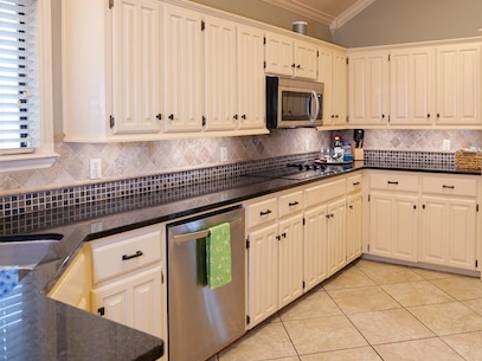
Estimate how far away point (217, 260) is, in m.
2.60
